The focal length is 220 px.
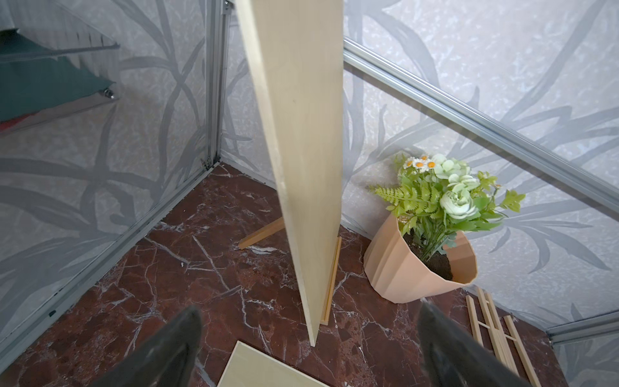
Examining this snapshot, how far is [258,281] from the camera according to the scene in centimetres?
46.6

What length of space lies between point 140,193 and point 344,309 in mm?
512

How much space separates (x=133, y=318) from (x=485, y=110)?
72.2 cm

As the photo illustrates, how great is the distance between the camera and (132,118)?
0.379 metres

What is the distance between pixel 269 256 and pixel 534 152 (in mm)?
562

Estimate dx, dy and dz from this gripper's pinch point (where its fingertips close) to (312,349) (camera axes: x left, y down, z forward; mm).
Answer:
(-9, 235, 327)

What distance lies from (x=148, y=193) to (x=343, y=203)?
501 millimetres

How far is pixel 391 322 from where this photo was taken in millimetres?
513

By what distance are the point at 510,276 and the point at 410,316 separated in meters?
0.353

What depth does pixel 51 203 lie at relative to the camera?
316mm

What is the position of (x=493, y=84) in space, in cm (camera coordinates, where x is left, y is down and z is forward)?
(-33.6, -18.3, 39.3)

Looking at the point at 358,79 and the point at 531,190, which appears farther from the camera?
the point at 531,190

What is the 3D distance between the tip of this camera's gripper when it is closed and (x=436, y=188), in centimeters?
36.6

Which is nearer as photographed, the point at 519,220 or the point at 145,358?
the point at 145,358

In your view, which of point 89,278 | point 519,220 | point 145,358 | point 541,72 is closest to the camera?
point 145,358

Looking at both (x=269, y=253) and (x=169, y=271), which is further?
(x=269, y=253)

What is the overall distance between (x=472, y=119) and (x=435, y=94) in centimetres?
8.5

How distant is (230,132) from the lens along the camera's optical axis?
617 millimetres

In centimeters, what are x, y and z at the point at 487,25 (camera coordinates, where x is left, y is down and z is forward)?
(-29.2, -25.3, 35.1)

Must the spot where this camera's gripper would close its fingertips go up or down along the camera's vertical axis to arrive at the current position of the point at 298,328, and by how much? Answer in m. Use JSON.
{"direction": "down", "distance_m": 0.206}

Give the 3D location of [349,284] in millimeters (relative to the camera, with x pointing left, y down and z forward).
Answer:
(-102, 213, 537)

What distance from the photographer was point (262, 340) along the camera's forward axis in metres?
0.402

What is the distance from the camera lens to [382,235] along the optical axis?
50.5 cm

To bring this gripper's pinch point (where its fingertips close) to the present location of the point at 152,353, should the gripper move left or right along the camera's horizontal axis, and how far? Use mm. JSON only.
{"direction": "left", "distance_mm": 50}

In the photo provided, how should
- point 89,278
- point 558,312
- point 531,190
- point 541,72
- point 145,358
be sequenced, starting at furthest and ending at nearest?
point 558,312 → point 531,190 → point 89,278 → point 541,72 → point 145,358

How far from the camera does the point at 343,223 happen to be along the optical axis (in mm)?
655

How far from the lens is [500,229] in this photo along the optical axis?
0.557 metres
